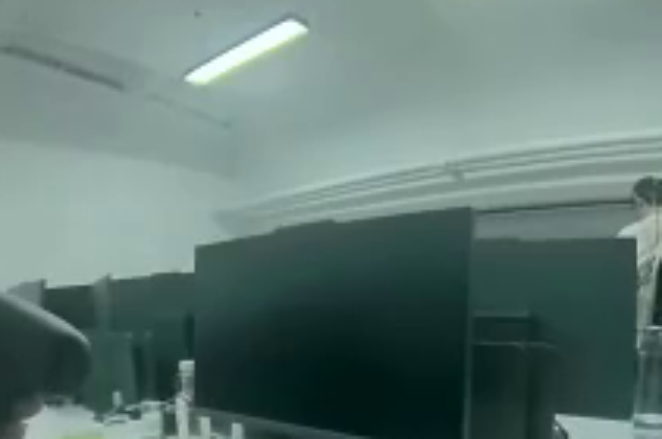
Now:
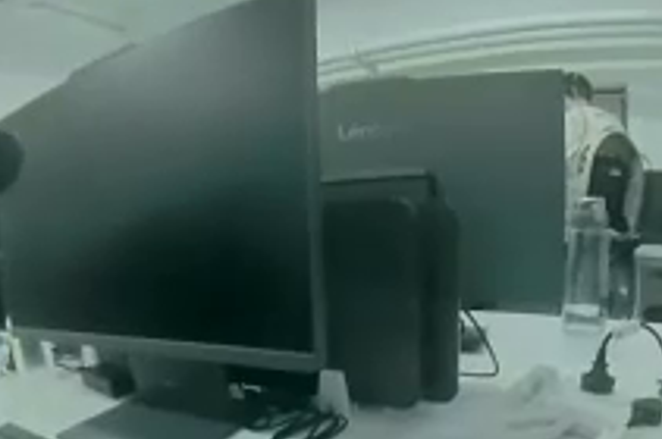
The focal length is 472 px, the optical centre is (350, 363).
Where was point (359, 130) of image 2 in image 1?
[477, 276]
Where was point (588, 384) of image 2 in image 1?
out of view
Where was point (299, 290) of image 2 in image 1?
[455, 410]
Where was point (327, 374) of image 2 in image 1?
out of view
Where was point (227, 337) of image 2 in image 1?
[397, 436]
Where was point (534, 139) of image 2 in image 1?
[610, 286]
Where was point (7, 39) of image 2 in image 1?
[130, 128]
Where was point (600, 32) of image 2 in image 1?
out of view
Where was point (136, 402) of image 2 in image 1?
out of view
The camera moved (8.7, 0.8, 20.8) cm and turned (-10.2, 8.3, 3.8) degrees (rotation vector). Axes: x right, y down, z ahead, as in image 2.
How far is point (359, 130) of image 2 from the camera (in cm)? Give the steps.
In image 1: (477, 276)
Lens distortion: too large to triangulate
Depth ~ 65.3 cm
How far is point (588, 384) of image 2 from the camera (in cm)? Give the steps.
In image 1: out of view, so can't triangulate
Depth ~ 53.4 cm
